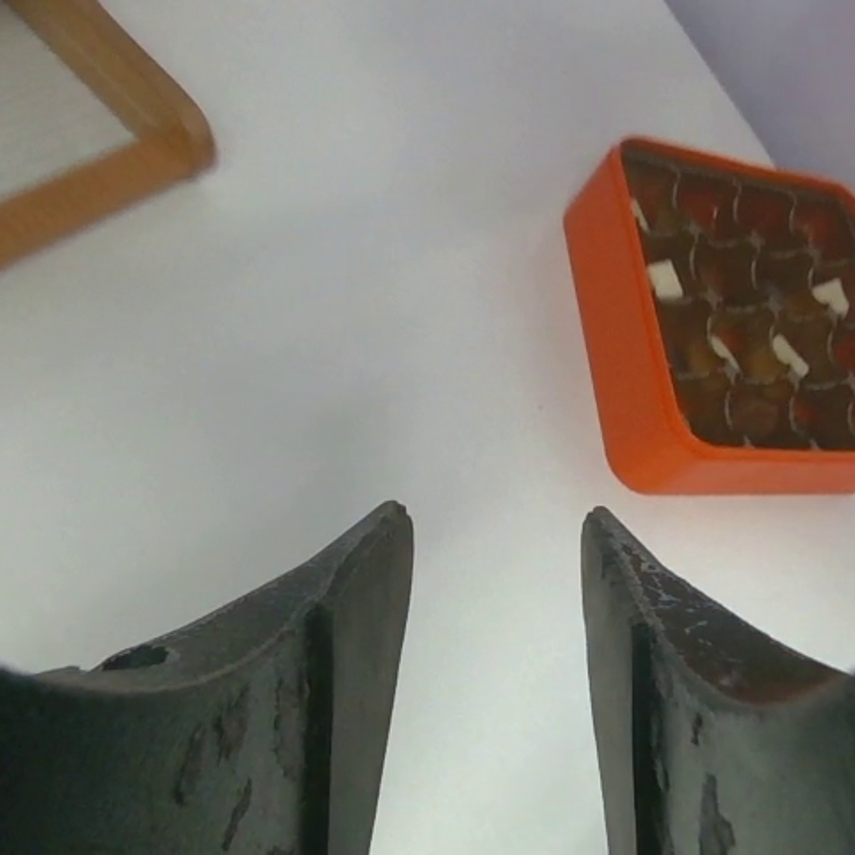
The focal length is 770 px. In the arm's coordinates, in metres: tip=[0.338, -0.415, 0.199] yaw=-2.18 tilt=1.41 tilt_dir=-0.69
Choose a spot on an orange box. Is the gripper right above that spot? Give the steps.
Orange box: at (756, 364)
Going straight down, the gripper lands at: (315, 680)
Error right in the image ≈ 0.190 m
Error up in the image ≈ 0.164 m
Image right, in the arm's axes = (cos(yaw), sin(yaw)) = (cos(-2.18), sin(-2.18)) = (-0.572, -0.820)
Image up, in the arm's axes = (-sin(yaw), cos(yaw)) = (0.820, -0.572)
Move = error right × image right + error up × image up = 0.190 × (-0.572, -0.820) + 0.164 × (0.820, -0.572) = (0.026, -0.250) m
Goal = tip + move = (0.338, -0.415) + (0.026, -0.250) = (0.364, -0.665) m
Distance to move = √(0.026² + (-0.250)²) = 0.251 m
Lined up (within 0.02 m)? 0.251 ≥ 0.02, so no
